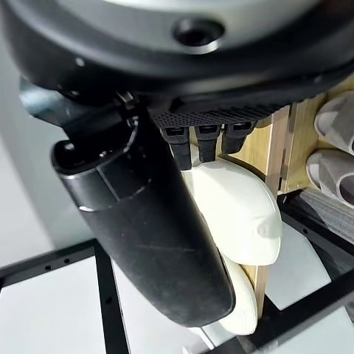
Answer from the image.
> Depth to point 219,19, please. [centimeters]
4.2
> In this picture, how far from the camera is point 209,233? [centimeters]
7.2
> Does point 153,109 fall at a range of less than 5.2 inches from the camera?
Yep.
